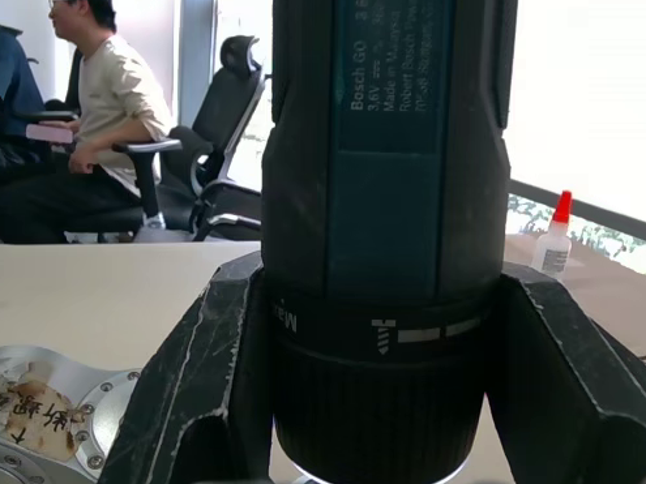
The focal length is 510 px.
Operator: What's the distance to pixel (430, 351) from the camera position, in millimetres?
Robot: 72 mm or so.
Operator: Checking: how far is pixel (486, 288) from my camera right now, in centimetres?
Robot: About 7.3 cm from the camera.
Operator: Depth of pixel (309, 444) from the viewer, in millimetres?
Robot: Around 83 mm.
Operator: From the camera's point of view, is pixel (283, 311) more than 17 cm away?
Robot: no
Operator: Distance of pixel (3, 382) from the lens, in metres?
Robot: 0.201 m.
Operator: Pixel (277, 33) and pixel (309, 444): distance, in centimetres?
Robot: 6.3 cm
